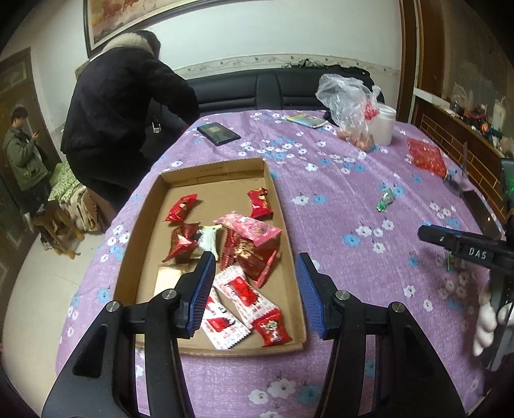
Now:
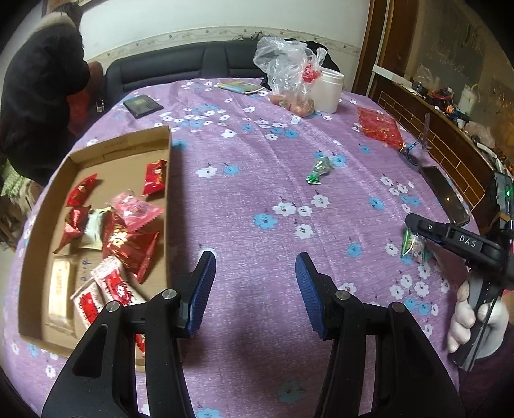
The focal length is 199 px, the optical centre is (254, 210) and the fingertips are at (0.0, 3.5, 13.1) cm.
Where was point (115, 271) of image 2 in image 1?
[240, 278]
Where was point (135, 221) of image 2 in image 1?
[259, 237]
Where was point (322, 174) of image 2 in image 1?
[388, 203]
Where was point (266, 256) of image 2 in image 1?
[355, 266]
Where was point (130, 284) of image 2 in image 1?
[255, 289]
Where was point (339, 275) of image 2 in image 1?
[404, 280]
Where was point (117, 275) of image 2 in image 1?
[243, 281]
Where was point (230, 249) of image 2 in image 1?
[329, 261]
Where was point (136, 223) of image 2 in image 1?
[260, 239]
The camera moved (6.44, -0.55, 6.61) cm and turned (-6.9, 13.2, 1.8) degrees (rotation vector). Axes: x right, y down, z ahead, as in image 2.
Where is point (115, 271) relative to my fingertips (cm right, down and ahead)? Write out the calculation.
In image 1: (240, 278)
Lens distortion: too large to triangulate
Depth ≈ 14.2 cm
Right of the camera ≈ -12.7 cm
Down from the camera ≈ 5.6 cm
From the fingertips = (right, down, depth) - fingertips = (-12.7, 5.6, 14.2) - (0.0, 3.5, 13.1) = (-12.7, 2.1, 1.1) cm
Would closing now pinch that exact spot? no
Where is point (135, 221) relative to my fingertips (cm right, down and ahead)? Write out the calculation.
In image 1: (259, 237)
Lens distortion: too large to triangulate
Depth ≈ 16.1 cm
Right of the camera ≈ -11.2 cm
Down from the camera ≈ 1.0 cm
From the fingertips = (right, down, depth) - fingertips = (-11.2, 1.0, 16.1) - (0.0, 3.5, 13.1) = (-11.2, -2.5, 3.0) cm
Would closing now pinch that exact spot? no
